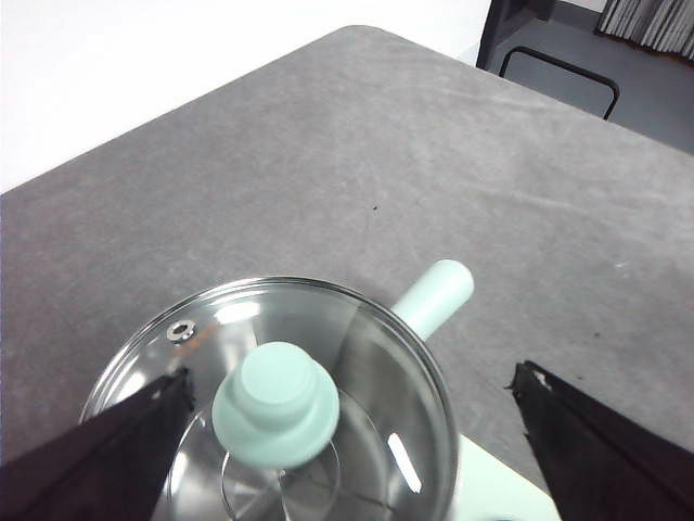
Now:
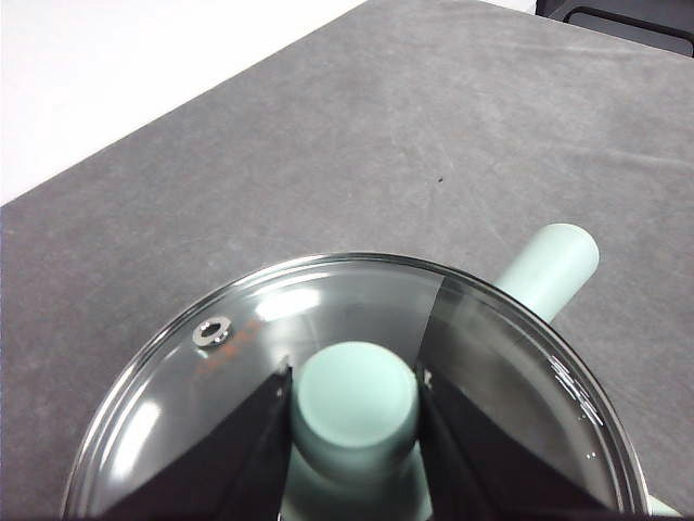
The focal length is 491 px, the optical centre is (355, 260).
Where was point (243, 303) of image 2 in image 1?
[205, 310]
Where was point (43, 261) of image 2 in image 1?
[17, 260]
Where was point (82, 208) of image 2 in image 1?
[53, 214]
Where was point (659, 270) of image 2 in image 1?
[540, 294]
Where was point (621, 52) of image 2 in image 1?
[536, 105]
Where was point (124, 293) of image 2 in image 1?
[92, 293]
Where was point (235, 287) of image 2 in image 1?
[200, 297]
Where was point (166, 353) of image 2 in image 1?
[149, 344]
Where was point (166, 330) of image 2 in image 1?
[149, 327]
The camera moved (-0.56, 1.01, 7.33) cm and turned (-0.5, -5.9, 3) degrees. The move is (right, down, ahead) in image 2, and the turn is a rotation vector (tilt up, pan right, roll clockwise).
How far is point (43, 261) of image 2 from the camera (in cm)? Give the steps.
Match in image 1: (17, 260)
Lens distortion: small
Without the rotation = (17, 260) rotated by (0.5, 5.9, -3) degrees = (87, 271)
Disparity in x = 87 − 43 = 44 px
Pixels from centre = 87 − 355 = -268 px
Depth = (focal length × move right − pixels from centre × move ahead) / disparity = (491 × (-0.56) − (-268) × 7.33) / 44 = (-274.96 − (-1964.44)) / 44 = 1689.48 / 44 = 38.4 cm
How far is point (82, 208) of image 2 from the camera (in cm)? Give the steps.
Match in image 1: (53, 214)
Lens distortion: small
Without the rotation = (53, 214) rotated by (0.5, 5.9, -3) degrees = (117, 226)
Disparity in x = 117 − 82 = 35 px
Pixels from centre = 117 − 355 = -238 px
Depth = (focal length × move right − pixels from centre × move ahead) / disparity = (491 × (-0.56) − (-238) × 7.33) / 35 = (-274.96 − (-1744.54)) / 35 = 1469.58 / 35 = 42.0 cm
